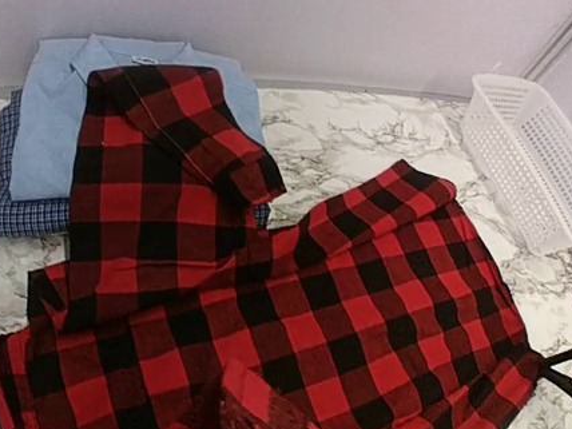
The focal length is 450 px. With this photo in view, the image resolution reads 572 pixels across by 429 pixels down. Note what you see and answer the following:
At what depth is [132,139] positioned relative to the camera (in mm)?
413

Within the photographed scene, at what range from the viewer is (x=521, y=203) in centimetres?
68.1

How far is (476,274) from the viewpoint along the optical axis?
0.61m

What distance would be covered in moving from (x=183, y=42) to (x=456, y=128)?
0.52 metres

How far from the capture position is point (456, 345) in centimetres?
53.2

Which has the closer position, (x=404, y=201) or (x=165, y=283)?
(x=165, y=283)

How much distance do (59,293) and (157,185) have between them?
5.52 inches

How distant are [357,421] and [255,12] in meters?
0.52

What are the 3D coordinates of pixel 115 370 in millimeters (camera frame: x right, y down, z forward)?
(-156, 145, 379)

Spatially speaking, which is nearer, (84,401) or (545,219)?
(84,401)

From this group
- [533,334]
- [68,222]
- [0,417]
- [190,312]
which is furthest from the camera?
[533,334]

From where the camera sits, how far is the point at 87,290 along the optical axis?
387 mm

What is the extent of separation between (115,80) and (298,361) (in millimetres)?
343

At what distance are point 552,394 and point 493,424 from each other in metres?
0.16

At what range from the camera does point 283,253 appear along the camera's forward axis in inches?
18.83

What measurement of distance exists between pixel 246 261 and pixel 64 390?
22.0 cm

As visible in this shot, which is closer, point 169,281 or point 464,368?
point 169,281

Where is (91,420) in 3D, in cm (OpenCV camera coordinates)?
(-17.0, 18.2, 34.4)

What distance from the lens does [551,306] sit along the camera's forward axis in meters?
0.65

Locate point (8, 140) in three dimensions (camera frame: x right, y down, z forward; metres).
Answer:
(-0.299, -0.083, 0.422)

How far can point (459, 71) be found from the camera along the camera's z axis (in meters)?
0.80

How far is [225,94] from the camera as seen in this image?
0.52 metres

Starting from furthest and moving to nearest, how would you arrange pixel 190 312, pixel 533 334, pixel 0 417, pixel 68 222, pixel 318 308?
pixel 533 334
pixel 318 308
pixel 190 312
pixel 68 222
pixel 0 417
